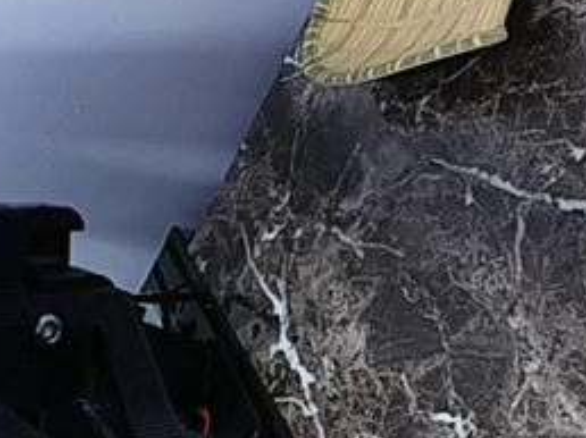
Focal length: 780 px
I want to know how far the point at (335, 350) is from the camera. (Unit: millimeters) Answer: 450
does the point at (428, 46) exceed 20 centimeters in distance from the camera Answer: yes
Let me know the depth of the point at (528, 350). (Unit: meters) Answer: 0.33
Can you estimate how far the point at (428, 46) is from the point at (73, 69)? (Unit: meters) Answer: 0.36
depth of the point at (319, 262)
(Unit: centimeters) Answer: 50
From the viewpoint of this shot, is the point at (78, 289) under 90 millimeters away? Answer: no
